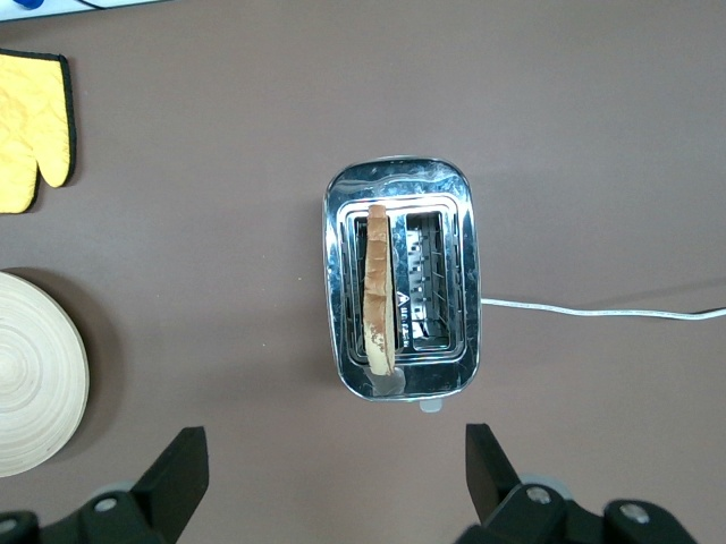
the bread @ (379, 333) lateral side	right
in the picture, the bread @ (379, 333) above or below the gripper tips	above
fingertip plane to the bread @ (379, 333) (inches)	8
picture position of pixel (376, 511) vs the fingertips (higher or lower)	lower
